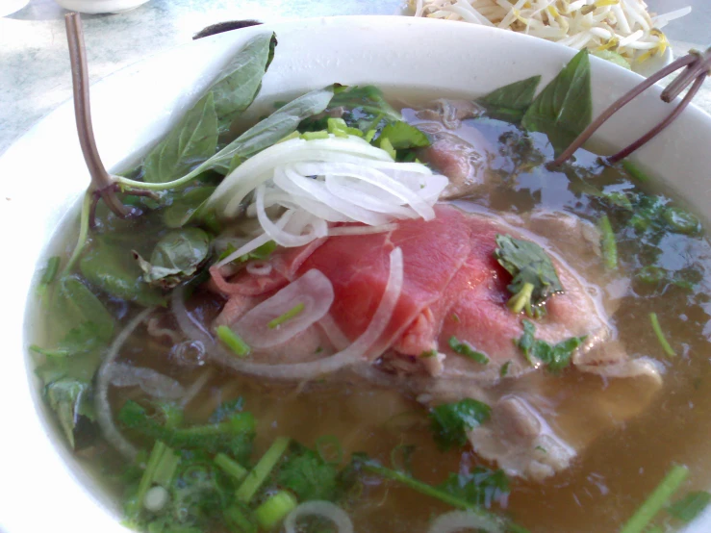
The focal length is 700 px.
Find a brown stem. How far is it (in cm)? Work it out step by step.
Pixel: (86, 116)
Edges: (66, 16), (118, 215)
Apparent size = √((118 − 66)² + (215 − 16)²) = 206 px
True size ≈ 5.7 cm
Distance = focal length × true size / apparent size = 700 × 5.7 / 206 = 19.4 cm
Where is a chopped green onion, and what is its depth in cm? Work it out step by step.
Pixel: (154, 474)
Edges: (129, 515), (169, 448)
Apparent size = √((169 − 129)² + (515 − 448)²) = 78 px
True size ≈ 2.0 cm
Distance = focal length × true size / apparent size = 700 × 2.0 / 78 = 17.9 cm
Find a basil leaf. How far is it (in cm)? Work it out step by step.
Pixel: (268, 130)
Edges: (194, 174), (332, 89)
Apparent size = √((332 − 194)² + (174 − 89)²) = 162 px
True size ≈ 5.4 cm
Distance = focal length × true size / apparent size = 700 × 5.4 / 162 = 23.3 cm
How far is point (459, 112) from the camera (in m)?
0.27
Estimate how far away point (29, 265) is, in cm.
21.1
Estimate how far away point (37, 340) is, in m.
0.20
